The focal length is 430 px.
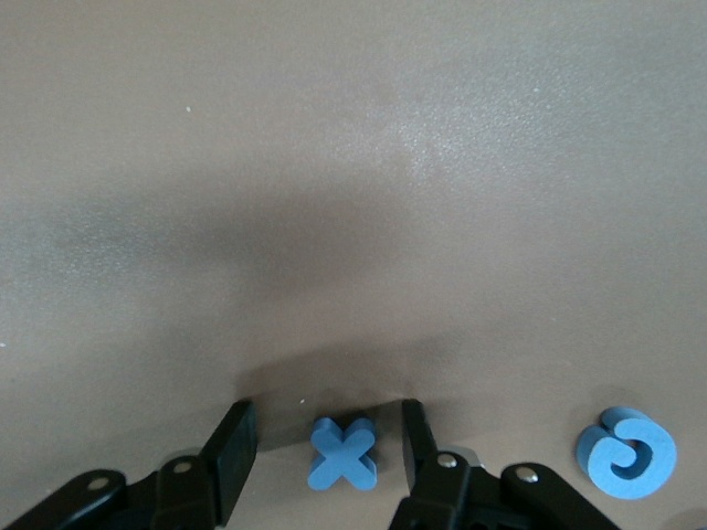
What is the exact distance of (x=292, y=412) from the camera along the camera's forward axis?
15.4 cm

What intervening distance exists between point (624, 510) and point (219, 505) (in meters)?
0.153

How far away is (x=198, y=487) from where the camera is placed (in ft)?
0.340

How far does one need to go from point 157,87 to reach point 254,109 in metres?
0.031

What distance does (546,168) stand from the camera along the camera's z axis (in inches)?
5.52

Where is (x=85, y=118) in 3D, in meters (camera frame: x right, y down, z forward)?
(-0.086, -0.047, 0.135)

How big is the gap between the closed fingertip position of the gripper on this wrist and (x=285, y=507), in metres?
0.036

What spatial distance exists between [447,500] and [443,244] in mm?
78

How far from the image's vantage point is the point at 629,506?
16.4cm

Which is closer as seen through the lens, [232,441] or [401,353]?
[232,441]

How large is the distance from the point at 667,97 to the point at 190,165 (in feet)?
0.511

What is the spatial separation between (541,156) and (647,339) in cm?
7.7

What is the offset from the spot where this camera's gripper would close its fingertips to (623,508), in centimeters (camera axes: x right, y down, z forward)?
(11.5, 3.4, 0.1)

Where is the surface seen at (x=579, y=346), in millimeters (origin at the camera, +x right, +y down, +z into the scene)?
(80, 28, 152)

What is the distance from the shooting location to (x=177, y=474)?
110 millimetres

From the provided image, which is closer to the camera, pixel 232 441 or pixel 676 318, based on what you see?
pixel 232 441

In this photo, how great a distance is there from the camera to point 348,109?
0.446 ft

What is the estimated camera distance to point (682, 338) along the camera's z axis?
5.97 inches

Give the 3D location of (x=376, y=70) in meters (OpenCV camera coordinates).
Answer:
(0.006, -0.062, 0.134)

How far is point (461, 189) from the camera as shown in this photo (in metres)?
0.141

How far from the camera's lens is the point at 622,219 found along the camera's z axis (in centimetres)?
14.4

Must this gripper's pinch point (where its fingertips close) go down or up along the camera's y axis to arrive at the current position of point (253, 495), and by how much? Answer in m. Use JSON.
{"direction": "down", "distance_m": 0.026}

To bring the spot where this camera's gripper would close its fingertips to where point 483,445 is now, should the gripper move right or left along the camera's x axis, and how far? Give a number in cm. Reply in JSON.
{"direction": "right", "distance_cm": 5.8}
